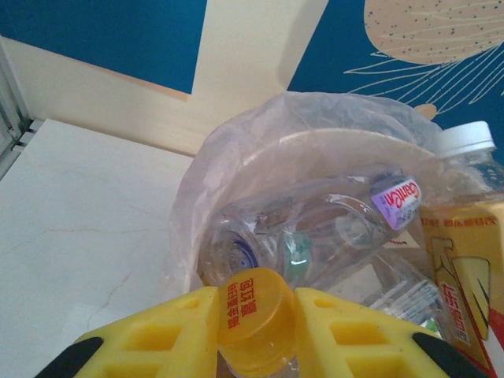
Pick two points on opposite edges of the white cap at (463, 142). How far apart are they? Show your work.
Actual size ≈ 1.8 cm
Opposite edges: (460, 125), (466, 152)
Apparent size = √((466 − 460)² + (152 − 125)²) = 28 px
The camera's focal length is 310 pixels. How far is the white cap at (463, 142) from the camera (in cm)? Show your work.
Depth = focal length × actual size / apparent size = 310 × 1.8 / 28 = 19.9 cm
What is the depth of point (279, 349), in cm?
8.6
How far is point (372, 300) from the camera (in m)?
0.176
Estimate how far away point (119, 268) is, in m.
0.407
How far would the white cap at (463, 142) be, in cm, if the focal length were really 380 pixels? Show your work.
Depth = focal length × actual size / apparent size = 380 × 1.8 / 28 = 24.4 cm
